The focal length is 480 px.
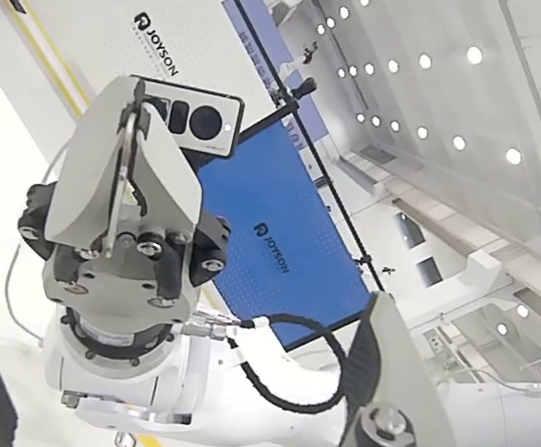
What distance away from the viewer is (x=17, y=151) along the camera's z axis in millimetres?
558

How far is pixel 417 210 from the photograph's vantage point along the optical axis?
738.4cm

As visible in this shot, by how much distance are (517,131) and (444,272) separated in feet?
6.65

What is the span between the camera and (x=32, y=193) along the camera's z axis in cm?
18.8

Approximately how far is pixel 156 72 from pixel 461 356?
5.42 m

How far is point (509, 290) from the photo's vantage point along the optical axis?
21.833 ft

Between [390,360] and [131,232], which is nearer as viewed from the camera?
[390,360]

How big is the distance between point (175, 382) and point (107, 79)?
294.0cm

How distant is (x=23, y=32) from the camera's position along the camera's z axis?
2.75 meters

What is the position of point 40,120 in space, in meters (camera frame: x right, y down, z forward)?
(-1.181, -0.548, 2.406)

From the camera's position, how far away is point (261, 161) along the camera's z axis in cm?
309.2

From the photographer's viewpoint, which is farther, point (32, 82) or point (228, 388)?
point (32, 82)

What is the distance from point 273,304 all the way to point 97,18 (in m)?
2.12

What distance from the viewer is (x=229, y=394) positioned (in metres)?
0.31

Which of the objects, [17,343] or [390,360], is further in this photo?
[17,343]

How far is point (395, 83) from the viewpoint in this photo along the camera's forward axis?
7702 mm

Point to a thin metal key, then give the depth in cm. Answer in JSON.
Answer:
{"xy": [123, 163], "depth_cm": 14.4}

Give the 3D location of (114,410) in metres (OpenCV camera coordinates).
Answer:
(-0.101, 0.123, 0.294)
